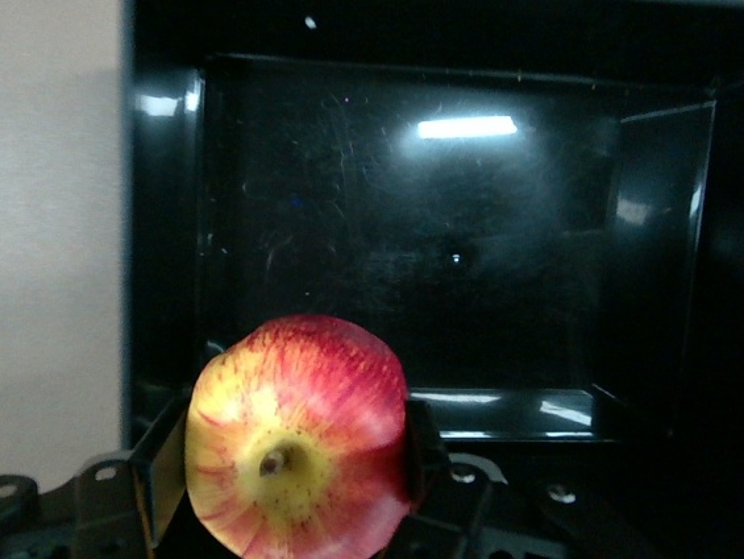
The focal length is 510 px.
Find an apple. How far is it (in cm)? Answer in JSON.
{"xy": [298, 434], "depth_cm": 13.4}
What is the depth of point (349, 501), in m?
0.13
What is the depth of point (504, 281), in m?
0.30
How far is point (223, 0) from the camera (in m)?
0.21
